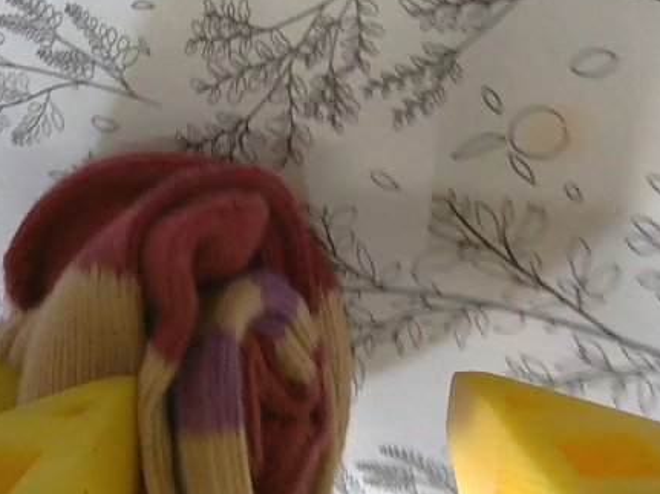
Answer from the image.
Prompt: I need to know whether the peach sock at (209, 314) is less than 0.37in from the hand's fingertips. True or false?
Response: False.

